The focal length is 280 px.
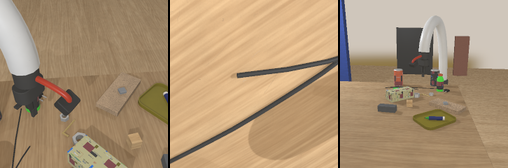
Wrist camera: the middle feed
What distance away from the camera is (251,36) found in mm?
204

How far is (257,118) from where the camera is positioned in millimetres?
243

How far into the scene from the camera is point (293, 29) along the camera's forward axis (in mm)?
210

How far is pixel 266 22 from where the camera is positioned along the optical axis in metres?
0.20
